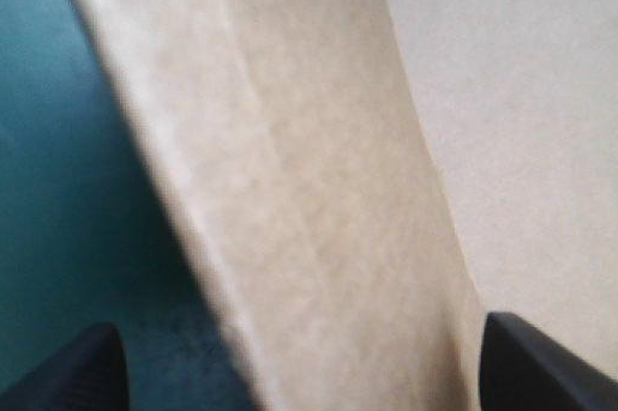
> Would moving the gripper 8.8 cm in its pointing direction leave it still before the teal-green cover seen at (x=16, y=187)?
no
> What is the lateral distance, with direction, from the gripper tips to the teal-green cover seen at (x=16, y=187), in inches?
left 2.9 in
